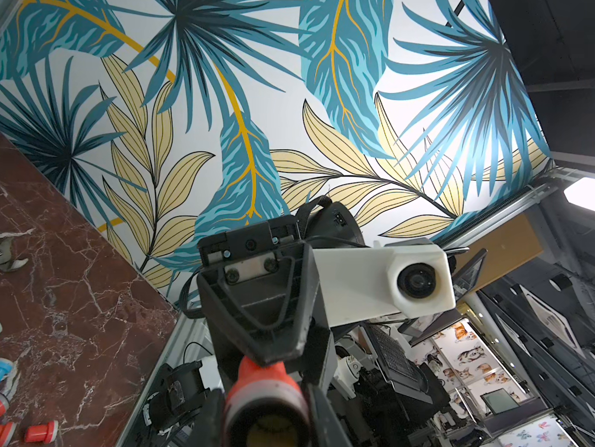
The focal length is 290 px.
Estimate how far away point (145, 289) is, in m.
0.753
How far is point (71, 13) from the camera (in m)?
0.622
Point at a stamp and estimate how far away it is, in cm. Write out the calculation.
Position in the image: (267, 407)
Edges: (224, 414), (309, 428)
Span in pixels = √((309 - 224)² + (428 - 414)²) = 86 px
Real span ≈ 2.3 cm
Depth = focal length · real span / span in pixels = 290 · 2.3 / 86 = 7.8 cm
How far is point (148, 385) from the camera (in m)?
0.605
